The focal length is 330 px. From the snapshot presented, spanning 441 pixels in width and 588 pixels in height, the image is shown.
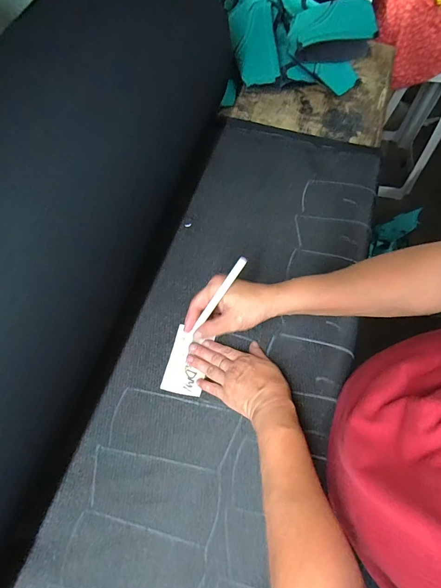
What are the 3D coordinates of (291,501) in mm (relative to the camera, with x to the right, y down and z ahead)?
(62, 181, 289)

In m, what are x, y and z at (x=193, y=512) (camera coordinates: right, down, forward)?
(-0.033, 0.267, 0.405)

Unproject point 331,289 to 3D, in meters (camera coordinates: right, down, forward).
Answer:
(0.124, -0.005, 0.371)

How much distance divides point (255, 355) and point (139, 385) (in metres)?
0.168

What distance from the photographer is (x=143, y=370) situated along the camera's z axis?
18.63 inches

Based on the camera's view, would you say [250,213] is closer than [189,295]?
No

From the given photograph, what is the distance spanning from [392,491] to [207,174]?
532mm

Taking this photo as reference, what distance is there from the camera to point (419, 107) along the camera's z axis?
1.479 meters

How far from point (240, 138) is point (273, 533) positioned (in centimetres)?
61.0

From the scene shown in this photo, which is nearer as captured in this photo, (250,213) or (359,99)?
(250,213)

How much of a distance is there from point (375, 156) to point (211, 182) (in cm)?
30.8

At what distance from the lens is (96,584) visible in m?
0.380

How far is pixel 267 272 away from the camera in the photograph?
53.3 cm

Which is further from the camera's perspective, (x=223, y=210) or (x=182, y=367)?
(x=223, y=210)

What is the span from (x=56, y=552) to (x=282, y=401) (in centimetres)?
31.9

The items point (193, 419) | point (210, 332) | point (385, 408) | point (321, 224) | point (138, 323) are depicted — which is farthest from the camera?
point (321, 224)

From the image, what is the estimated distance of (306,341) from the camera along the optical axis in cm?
47.9

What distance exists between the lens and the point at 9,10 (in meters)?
0.518

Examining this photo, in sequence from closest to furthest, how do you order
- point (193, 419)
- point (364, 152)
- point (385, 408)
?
point (385, 408) → point (193, 419) → point (364, 152)

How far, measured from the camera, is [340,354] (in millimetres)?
474

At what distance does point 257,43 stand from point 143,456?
737 millimetres

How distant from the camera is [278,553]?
0.882 ft

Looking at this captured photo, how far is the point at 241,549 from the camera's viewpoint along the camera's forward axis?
386mm
